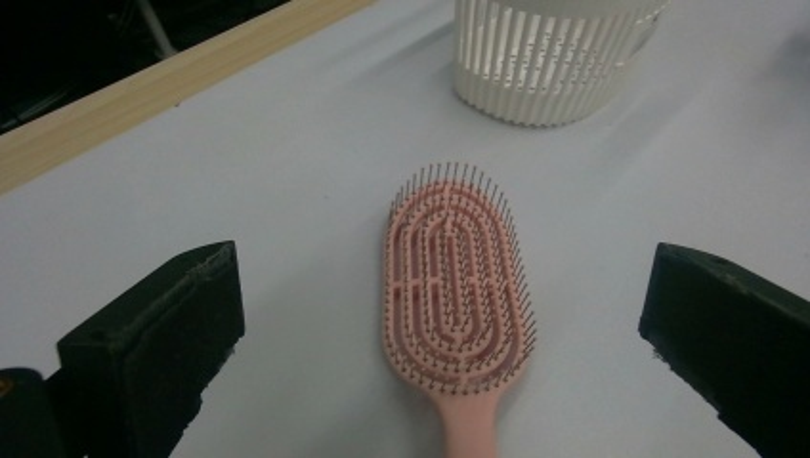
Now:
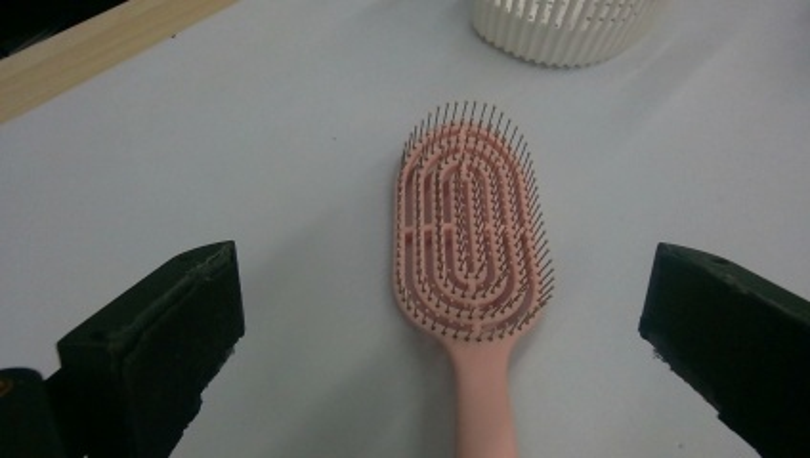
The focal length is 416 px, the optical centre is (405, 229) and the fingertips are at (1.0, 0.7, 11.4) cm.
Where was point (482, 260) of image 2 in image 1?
[467, 313]
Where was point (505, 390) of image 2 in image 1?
[493, 443]
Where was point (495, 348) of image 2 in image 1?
[482, 400]
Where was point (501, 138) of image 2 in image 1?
[483, 195]
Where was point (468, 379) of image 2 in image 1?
[456, 432]
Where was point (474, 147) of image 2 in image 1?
[458, 204]
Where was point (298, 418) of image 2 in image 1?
out of view
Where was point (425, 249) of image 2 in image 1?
[412, 303]
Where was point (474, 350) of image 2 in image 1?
[461, 403]
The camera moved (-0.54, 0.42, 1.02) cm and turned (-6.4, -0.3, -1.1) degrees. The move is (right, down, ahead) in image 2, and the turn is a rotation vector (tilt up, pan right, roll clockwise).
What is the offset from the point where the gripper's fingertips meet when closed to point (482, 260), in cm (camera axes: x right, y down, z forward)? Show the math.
In image 1: (467, 313)
Lens distortion: small
Corrected for the turn = (467, 313) rotated by (6.4, 0.3, 1.1) degrees = (467, 267)
Disparity in x = 467 - 482 = -15 px
Pixels from centre = 467 - 405 = 62 px
Depth = (focal length · move right - pixels from centre · move ahead) / disparity = (416 · (-0.54) - 62 · 1.02) / (-15) = (-224.64 - 63.24) / (-15) = -287.88 / (-15) = 19.2 cm
Right of the camera = (x - centre x) · depth / focal length = (482 - 405) · 19.2 / 416 = 3.6 cm
Down from the camera = (y - centre y) · depth / focal length = (260 - 229) · 19.2 / 416 = 1.4 cm
Offset = (right, down, depth) - fingertips = (3.6, 1.4, 19.2) - (1.0, 0.7, 11.4) = (2.6, 0.7, 7.8) cm
Is that point where the fingertips would close? no
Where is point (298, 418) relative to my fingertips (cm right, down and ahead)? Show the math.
In image 1: out of view, so can't triangulate
Depth by eye ≈ 17.8 cm
Right of the camera = (x - centre x) · depth / focal length = (298 - 405) · 17.8 / 416 = -4.6 cm
Down from the camera = (y - centre y) · depth / focal length = (418 - 229) · 17.8 / 416 = 8.1 cm
Offset = (right, down, depth) - fingertips = (-4.6, 8.1, 17.8) - (1.0, 0.7, 11.4) = (-5.6, 7.4, 6.4) cm
Is that point where the fingertips would close? no
